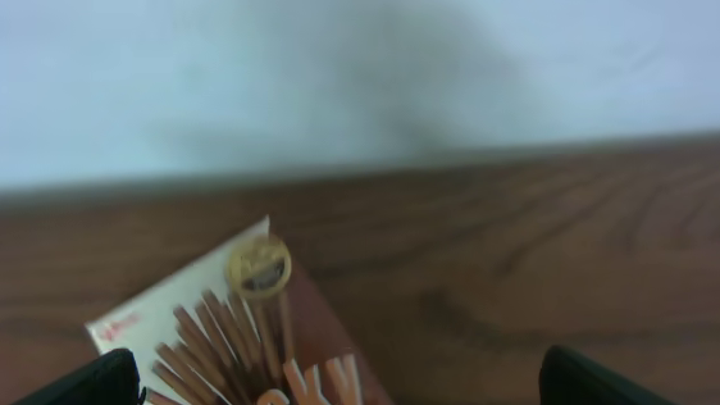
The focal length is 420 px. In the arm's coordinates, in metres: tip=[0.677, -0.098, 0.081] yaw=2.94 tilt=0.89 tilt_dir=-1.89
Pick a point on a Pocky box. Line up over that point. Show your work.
Pocky box: pixel (273, 385)
Where the gripper would land: (312, 396)
Gap right in the image ≈ -0.013 m
Gap up in the image ≈ 0.003 m
Image right, in the arm's axes = (cos(yaw), sin(yaw)) = (cos(2.94), sin(2.94)) = (-0.980, 0.200)
Image up, in the arm's axes = (-sin(yaw), cos(yaw)) = (-0.200, -0.980)
Move = gap right * image right + gap up * image up = -0.013 * (-0.980, 0.200) + 0.003 * (-0.200, -0.980) = (0.012, -0.006) m
New position = tip + move = (0.677, -0.098) + (0.012, -0.006) = (0.689, -0.104) m
Length of the move = sqrt(0.012^2 + (-0.006)^2) = 0.013 m
Already lined up (within 0.02 m)? 0.013 < 0.02, so yes
